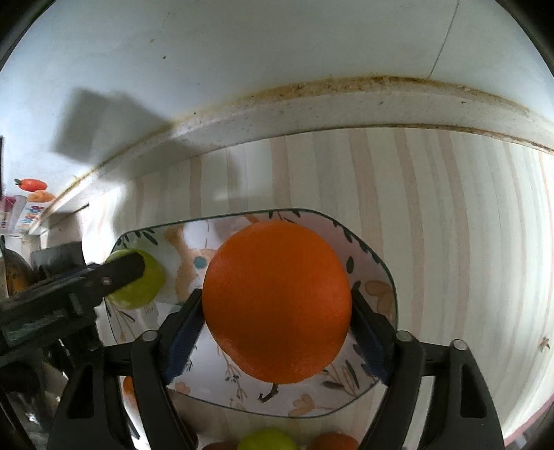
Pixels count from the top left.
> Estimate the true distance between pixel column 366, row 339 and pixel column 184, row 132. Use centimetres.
17.4
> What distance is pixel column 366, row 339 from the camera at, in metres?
0.073
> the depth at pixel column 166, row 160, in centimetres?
17.8
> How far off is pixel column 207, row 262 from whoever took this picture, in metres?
0.161
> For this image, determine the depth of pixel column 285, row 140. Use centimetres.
16.3
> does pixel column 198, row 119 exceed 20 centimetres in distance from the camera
No.
